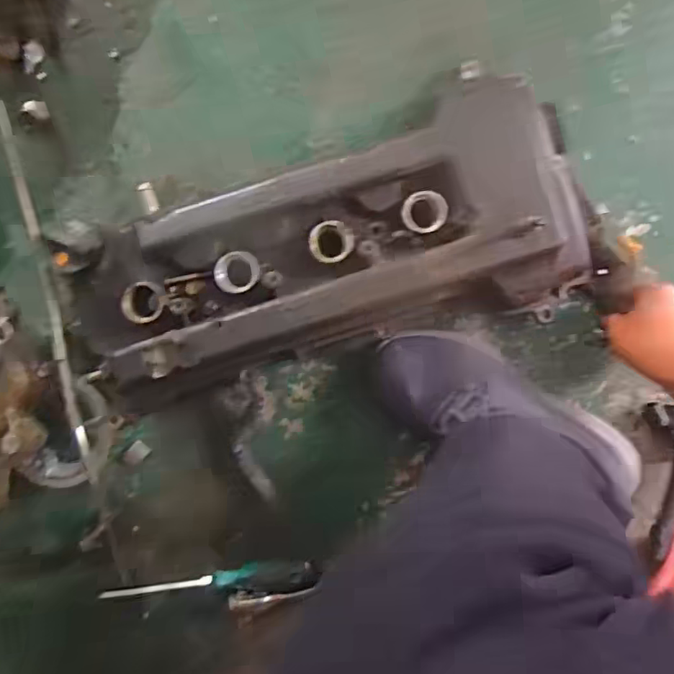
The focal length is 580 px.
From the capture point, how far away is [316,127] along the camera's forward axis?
0.573 meters

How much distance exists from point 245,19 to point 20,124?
25.0 centimetres

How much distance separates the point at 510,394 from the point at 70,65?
55.2 centimetres

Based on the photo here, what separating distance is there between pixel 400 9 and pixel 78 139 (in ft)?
1.154

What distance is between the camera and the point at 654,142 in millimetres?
559

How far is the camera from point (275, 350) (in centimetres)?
53.5

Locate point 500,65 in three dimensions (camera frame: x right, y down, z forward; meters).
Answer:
(0.165, -0.273, 0.580)

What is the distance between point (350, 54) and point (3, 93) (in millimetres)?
349

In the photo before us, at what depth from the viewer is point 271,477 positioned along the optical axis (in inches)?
23.65

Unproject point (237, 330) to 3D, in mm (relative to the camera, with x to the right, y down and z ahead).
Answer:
(-87, -5, 500)

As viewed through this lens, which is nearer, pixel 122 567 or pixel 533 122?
pixel 533 122

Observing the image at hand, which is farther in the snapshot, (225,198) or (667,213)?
(667,213)

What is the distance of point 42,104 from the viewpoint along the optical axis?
1.912 feet

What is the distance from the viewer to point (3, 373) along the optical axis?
0.534 m

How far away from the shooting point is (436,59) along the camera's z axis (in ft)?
1.914

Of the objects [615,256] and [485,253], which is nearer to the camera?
[485,253]

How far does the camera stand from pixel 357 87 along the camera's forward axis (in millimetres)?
579

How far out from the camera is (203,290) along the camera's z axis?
1.699 feet

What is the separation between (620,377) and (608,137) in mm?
236

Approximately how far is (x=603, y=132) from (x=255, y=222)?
34.9 cm

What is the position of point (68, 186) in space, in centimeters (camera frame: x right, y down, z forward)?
(-27.1, -15.1, 57.9)
